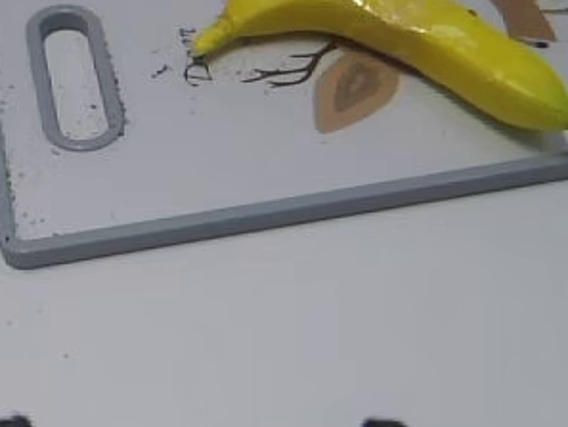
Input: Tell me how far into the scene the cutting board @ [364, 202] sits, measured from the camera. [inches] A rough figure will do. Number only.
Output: 17
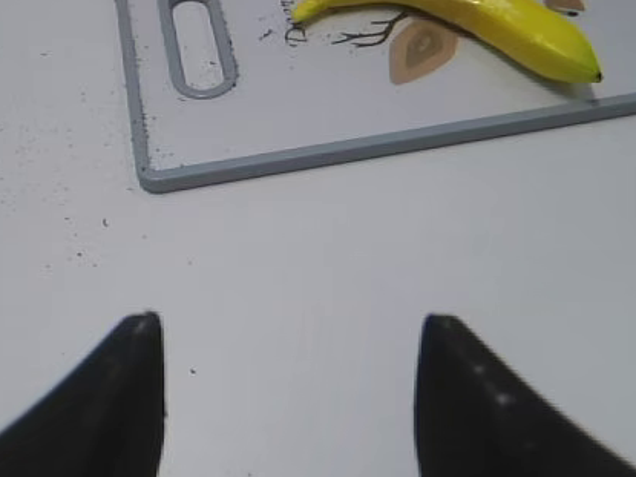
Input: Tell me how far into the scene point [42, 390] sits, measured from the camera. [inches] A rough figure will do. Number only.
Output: 14
